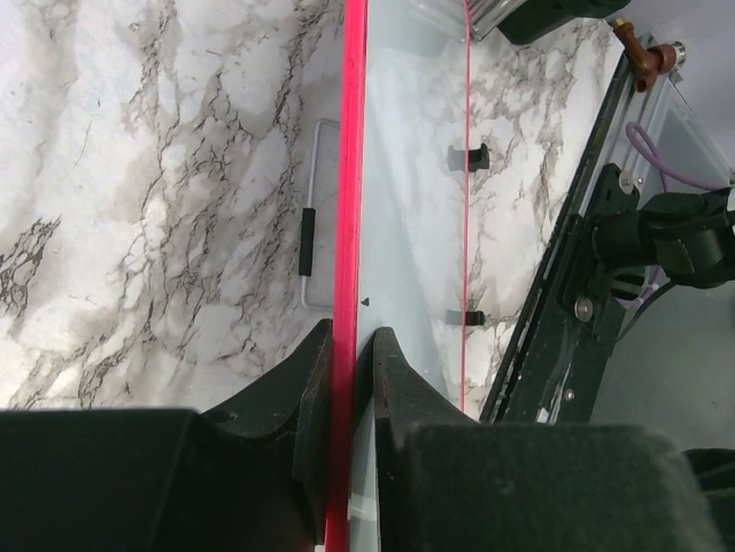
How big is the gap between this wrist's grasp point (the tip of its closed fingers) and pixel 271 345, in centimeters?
20.3

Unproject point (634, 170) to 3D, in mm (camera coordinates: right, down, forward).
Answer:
(344, -144, 580)

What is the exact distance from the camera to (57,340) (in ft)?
0.90

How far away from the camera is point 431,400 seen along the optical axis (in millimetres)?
85

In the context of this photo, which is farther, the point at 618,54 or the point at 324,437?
the point at 618,54

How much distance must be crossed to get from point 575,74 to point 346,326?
55.0 centimetres

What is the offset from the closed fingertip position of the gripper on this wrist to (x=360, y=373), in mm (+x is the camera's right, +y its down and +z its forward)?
(4, 6, -26)

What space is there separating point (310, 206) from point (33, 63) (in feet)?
0.64

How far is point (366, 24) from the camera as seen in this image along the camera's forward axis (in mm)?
133

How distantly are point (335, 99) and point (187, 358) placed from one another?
23.5 cm

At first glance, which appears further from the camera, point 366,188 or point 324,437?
point 366,188

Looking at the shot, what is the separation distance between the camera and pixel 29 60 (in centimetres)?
27.2

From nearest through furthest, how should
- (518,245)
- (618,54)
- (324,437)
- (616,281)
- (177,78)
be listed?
(324,437), (177,78), (518,245), (616,281), (618,54)

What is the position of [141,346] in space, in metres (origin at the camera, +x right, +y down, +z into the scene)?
(-0.151, 0.043, 0.295)

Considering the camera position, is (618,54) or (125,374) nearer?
(125,374)

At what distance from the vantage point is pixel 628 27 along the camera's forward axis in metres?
0.58

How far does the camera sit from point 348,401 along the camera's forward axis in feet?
0.38

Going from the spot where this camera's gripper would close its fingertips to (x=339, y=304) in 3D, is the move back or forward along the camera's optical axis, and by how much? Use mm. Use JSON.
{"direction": "back", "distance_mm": 25}

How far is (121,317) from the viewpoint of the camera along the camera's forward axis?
0.952 feet

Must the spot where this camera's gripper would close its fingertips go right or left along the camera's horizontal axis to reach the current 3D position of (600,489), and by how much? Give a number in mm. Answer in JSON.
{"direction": "right", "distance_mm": 22}

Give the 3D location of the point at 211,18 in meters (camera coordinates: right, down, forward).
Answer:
(-0.117, -0.193, 0.327)

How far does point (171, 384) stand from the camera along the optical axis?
30.3 centimetres

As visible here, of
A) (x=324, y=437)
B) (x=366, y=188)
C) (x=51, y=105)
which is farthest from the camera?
(x=51, y=105)

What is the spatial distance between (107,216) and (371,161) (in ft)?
0.74

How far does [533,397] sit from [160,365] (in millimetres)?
364

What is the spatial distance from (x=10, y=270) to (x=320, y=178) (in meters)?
0.21

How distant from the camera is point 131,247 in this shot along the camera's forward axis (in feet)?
0.97
